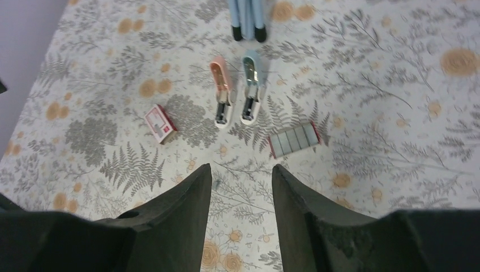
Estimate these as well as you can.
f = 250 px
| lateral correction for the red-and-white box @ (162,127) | Left by 140 millimetres. |
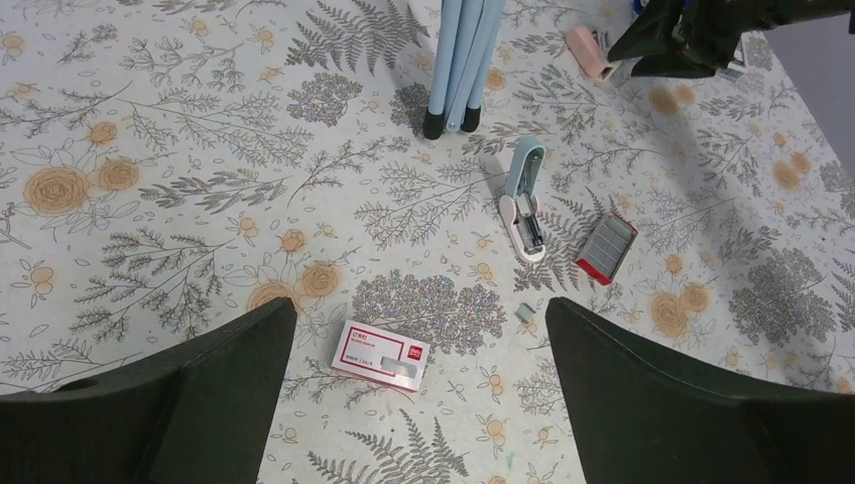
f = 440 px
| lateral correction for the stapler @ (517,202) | Right by 82 millimetres. |
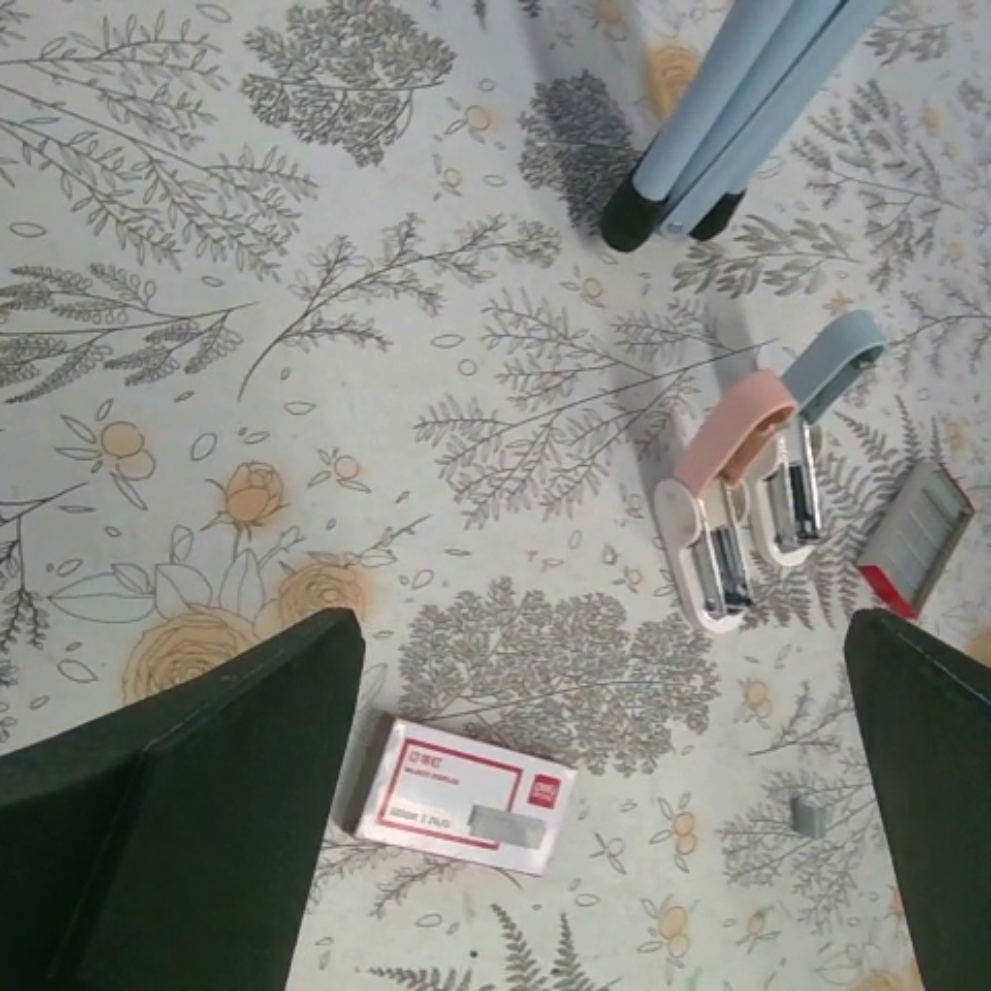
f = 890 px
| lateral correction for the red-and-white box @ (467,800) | Left by 47 millimetres. |
